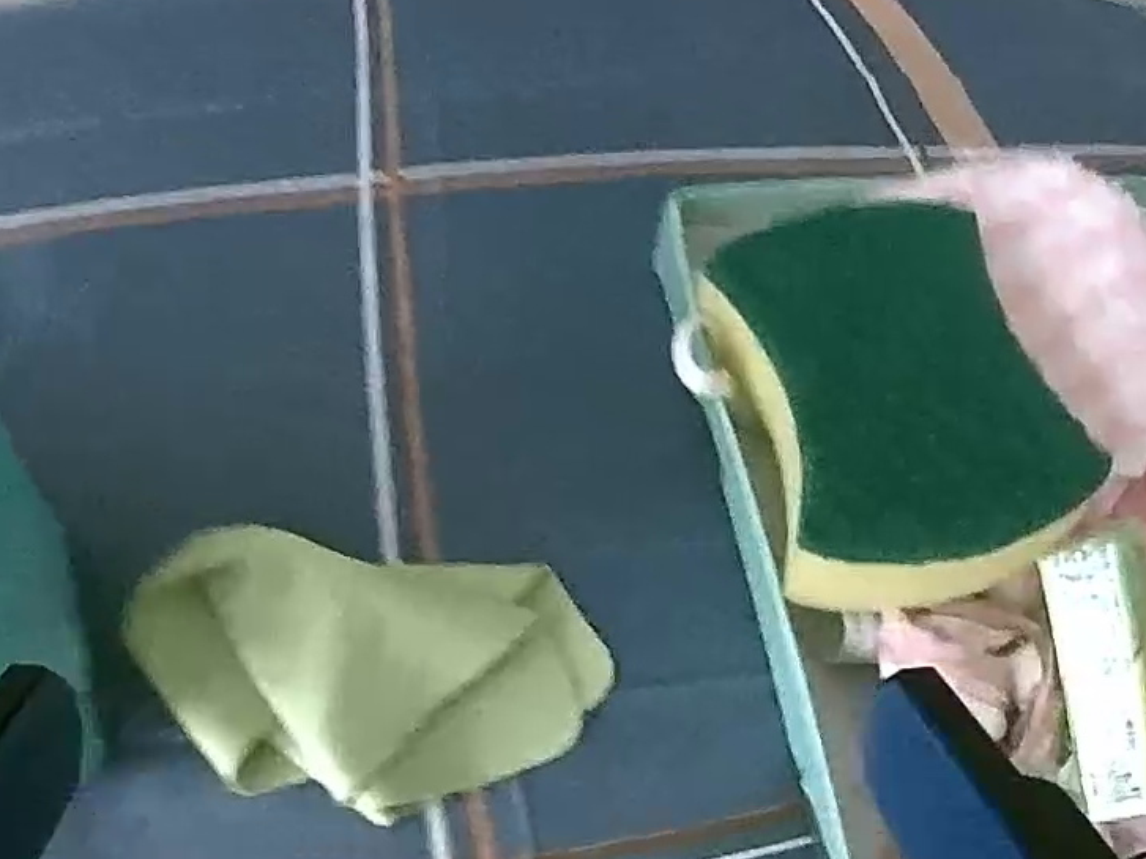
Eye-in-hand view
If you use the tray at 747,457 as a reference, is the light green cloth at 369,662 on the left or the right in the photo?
Left.

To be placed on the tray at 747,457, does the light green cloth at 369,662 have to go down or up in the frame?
Up.

